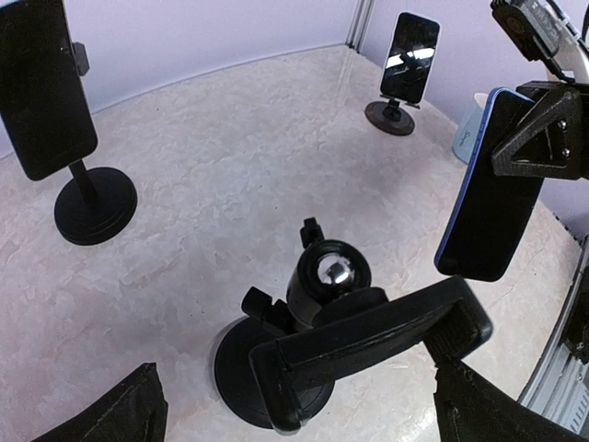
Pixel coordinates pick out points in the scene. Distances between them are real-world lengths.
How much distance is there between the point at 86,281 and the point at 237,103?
1.168 feet

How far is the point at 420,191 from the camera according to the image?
453 millimetres

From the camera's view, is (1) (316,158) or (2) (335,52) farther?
(2) (335,52)

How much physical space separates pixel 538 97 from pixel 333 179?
0.947ft

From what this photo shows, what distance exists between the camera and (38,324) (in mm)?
258

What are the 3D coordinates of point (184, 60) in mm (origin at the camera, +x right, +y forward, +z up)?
(-207, 530, 299)

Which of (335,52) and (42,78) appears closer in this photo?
(42,78)

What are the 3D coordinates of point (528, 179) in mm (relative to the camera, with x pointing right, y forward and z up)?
(173, 197, 31)

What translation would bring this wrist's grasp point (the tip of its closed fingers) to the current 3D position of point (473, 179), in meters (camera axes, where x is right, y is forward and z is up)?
(0.122, 0.108, 0.080)

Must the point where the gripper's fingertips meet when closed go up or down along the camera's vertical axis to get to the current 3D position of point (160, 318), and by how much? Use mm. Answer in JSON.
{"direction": "down", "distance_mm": 45}

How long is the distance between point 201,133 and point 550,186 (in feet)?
2.23

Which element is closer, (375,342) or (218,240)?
(375,342)

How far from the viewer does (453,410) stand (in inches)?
3.17

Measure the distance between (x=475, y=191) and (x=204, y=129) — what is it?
382mm

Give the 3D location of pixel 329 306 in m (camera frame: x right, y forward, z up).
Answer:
(0.010, 0.097, -0.026)

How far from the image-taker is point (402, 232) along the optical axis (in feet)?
1.32

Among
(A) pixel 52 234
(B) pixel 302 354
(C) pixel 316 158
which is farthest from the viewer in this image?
(C) pixel 316 158

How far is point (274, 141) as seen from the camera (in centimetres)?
46.4

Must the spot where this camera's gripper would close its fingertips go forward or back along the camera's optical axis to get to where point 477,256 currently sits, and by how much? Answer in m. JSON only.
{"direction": "forward", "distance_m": 0.131}

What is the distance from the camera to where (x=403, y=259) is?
379 mm

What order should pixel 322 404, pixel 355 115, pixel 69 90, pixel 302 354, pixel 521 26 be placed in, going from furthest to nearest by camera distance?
pixel 355 115 > pixel 322 404 > pixel 69 90 > pixel 521 26 > pixel 302 354

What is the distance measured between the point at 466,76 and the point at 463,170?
254 millimetres

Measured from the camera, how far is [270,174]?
425mm

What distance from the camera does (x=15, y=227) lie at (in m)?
0.31

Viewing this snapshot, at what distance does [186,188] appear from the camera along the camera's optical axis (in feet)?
1.28

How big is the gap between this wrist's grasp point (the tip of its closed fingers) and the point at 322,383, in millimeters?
9

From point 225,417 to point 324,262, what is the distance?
225 mm
